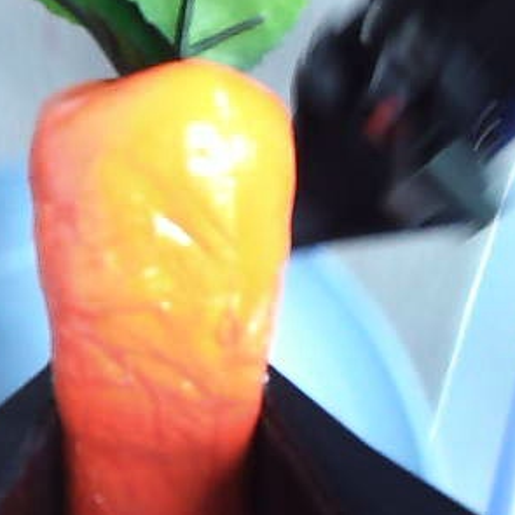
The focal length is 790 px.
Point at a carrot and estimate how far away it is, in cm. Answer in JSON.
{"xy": [163, 164], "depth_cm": 9.6}
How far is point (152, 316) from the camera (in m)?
0.100
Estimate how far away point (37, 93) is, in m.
0.418
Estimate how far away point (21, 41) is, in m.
0.437
